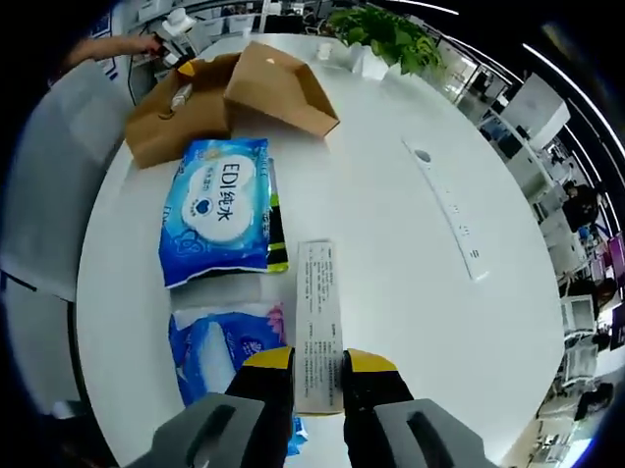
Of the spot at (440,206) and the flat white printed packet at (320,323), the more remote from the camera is the spot at (440,206).
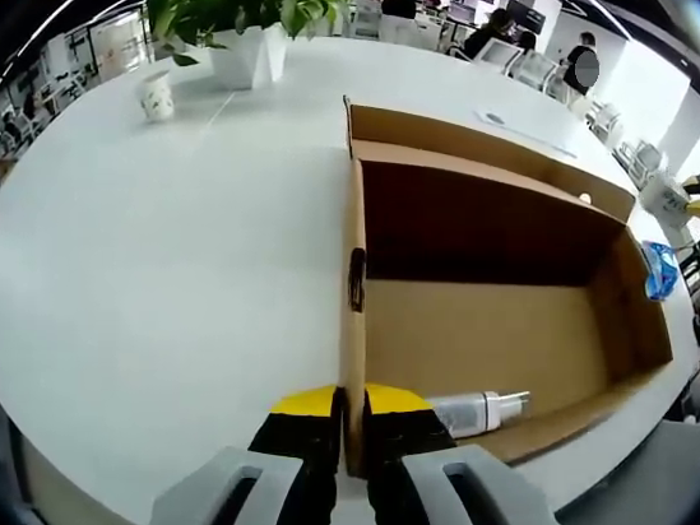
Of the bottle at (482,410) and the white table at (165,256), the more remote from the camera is the white table.
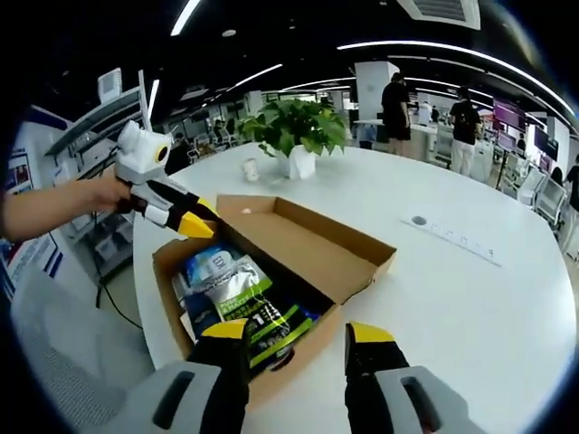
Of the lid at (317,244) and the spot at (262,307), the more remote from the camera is the lid at (317,244).
